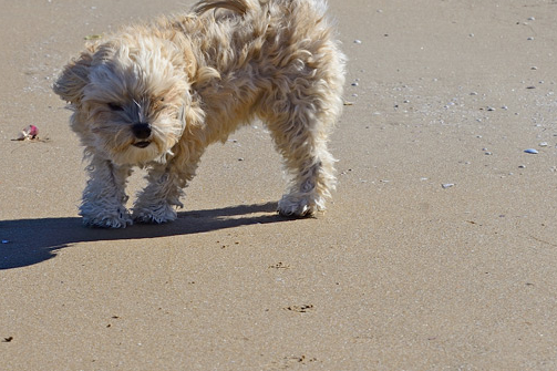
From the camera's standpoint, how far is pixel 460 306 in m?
5.06

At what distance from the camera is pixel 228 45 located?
5806 mm

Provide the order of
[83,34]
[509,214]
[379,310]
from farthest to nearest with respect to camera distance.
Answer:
[83,34]
[509,214]
[379,310]

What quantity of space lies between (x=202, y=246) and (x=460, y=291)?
1.22 metres

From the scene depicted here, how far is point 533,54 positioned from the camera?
8489 millimetres

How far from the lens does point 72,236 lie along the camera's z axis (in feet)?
19.2

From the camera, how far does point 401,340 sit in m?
4.79

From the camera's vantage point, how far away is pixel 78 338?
4.80 meters

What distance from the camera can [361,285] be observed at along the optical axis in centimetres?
530

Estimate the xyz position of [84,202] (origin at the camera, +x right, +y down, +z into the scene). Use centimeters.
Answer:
(-91, 8, 598)

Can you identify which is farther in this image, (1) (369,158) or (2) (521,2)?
(2) (521,2)

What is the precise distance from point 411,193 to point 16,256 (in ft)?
6.56

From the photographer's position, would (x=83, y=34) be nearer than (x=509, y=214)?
No

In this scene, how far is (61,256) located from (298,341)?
1301 millimetres

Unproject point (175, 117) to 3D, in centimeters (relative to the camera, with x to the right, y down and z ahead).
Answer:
(-44, -29, 543)

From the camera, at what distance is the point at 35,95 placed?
25.5 ft

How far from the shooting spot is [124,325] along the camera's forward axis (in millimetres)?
4915

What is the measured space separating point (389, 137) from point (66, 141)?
5.91 ft

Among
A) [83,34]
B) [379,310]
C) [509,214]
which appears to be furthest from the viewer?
[83,34]

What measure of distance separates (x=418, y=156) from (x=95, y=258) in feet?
6.84

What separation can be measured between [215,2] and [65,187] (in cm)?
127

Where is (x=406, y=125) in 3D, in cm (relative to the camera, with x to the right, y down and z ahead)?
(74, -34, 734)
